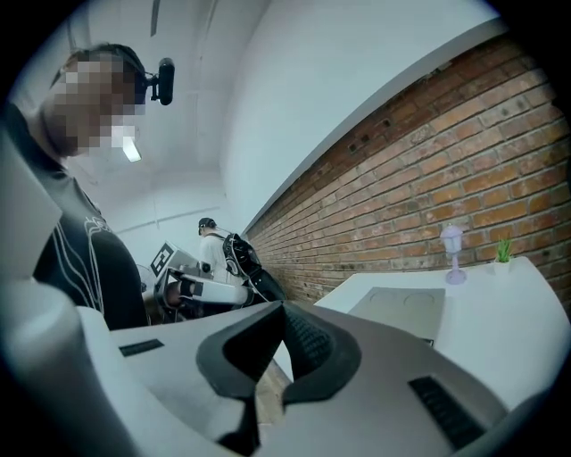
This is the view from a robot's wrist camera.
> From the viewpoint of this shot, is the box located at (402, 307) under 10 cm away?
No
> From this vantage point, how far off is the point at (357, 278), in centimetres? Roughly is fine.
63 cm
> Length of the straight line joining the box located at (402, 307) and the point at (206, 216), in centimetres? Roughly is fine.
266 cm
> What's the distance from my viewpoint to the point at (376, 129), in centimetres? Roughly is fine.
43 cm
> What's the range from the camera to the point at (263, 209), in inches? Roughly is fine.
50 in
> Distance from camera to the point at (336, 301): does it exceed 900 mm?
No
